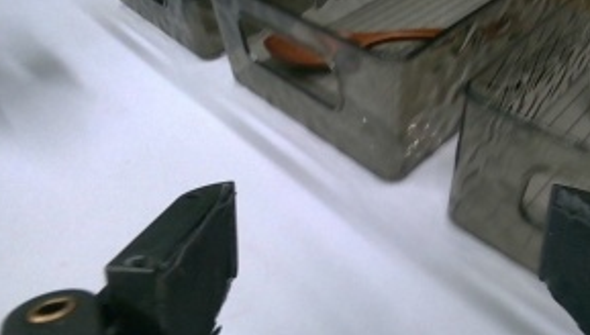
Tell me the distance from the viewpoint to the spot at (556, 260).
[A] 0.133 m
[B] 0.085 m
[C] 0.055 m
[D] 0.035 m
B
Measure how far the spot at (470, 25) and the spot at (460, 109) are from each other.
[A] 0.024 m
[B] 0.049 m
B
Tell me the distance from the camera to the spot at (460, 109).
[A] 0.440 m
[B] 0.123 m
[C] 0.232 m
C
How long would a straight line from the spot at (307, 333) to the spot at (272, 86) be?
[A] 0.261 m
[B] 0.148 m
B
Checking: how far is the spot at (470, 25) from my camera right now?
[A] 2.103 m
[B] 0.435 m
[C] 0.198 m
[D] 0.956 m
C
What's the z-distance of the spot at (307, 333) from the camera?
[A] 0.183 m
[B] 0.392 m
A
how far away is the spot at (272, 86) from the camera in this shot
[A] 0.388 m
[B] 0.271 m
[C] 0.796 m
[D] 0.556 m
B
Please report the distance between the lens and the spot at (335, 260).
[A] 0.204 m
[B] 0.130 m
A
